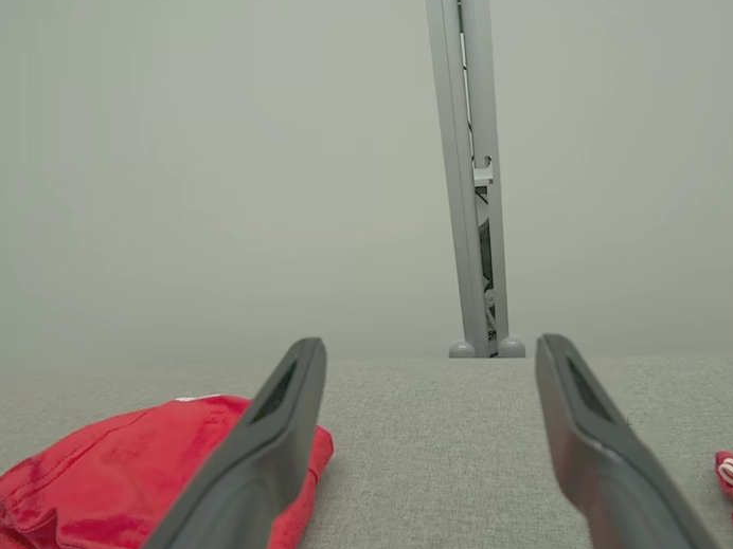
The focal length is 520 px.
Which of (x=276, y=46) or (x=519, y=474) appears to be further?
(x=276, y=46)

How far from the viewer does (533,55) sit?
59.0 cm

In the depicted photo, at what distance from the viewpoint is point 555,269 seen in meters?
0.690

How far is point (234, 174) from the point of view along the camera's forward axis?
0.740 metres

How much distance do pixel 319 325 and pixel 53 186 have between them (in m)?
0.447

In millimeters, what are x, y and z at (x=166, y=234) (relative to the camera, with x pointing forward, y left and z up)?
(803, 295, 60)

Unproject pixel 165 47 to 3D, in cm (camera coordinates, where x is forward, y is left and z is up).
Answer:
(69.3, 26.0, 29.7)

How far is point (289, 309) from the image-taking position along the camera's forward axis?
0.804 m

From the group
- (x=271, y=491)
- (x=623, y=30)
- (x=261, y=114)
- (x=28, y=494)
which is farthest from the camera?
(x=261, y=114)

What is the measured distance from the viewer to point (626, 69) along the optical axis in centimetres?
56.7

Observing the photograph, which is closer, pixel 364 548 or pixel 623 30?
pixel 364 548

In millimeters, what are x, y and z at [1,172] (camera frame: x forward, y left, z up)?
(826, 548, 154)

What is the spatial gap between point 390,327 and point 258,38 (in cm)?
42.9

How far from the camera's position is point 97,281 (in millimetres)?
869

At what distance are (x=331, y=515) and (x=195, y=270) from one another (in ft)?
1.931

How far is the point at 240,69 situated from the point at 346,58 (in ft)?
0.464

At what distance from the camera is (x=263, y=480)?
0.256ft

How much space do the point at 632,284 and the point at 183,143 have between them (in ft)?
2.112

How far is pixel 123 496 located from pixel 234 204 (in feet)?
1.762

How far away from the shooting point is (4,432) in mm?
482

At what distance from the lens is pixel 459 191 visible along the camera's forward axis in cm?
67.8

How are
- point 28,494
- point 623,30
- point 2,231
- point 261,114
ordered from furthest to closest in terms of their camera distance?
1. point 2,231
2. point 261,114
3. point 623,30
4. point 28,494

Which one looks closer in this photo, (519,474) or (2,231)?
(519,474)
